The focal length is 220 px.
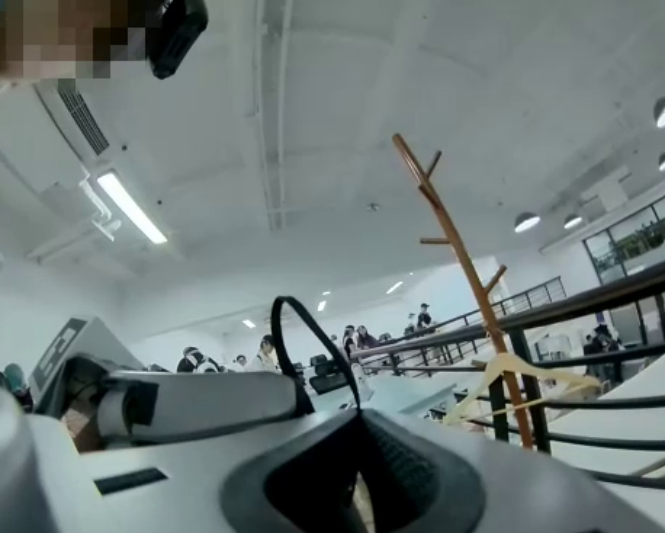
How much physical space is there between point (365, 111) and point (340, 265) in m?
2.28

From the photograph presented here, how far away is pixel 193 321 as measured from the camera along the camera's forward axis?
10.762 feet

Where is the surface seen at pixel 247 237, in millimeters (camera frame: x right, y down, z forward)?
(-1388, -490, 3563)

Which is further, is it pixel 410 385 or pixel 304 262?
pixel 304 262

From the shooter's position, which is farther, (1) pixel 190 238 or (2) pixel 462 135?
(1) pixel 190 238

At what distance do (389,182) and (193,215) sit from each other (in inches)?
116.55

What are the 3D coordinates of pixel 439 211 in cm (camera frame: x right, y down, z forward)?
(29.1, -16.1, 56.4)

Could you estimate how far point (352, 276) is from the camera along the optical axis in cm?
372.9

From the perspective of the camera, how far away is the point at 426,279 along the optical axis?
5.26 metres

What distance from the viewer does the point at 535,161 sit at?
3035 mm

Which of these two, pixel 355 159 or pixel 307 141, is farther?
pixel 355 159

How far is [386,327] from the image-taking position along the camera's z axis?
5.04 meters

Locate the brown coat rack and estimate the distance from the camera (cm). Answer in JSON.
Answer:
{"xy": [471, 269], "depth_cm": 50.4}

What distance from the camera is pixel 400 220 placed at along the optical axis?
390.2 cm

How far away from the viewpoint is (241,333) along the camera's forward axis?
18.234 ft

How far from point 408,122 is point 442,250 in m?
2.45

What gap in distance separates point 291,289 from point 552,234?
22.330 ft

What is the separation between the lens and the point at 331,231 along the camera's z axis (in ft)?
12.27
